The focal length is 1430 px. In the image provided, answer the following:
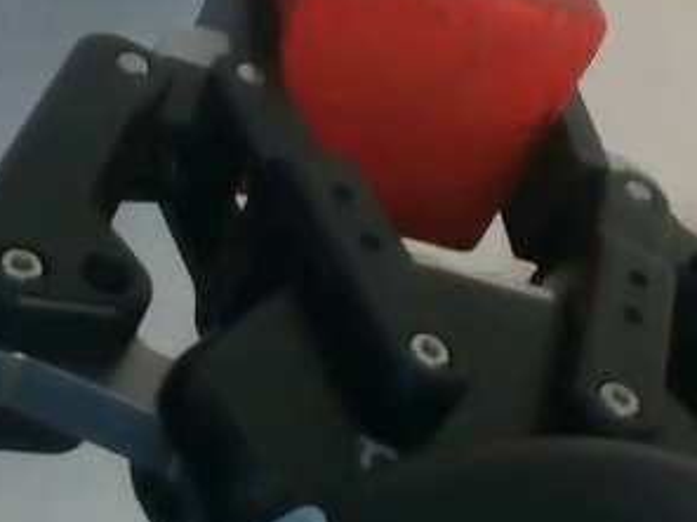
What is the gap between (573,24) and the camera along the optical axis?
0.206m

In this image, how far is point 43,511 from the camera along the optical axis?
1.547 ft

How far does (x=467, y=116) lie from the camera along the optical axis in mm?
214

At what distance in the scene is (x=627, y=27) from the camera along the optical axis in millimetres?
377

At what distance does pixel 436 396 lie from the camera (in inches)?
5.53

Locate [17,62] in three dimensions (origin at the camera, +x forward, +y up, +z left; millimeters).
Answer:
(356, 50, 83)

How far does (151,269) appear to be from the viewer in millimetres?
414

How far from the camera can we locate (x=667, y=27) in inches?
14.90

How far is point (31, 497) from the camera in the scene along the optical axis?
1.529ft
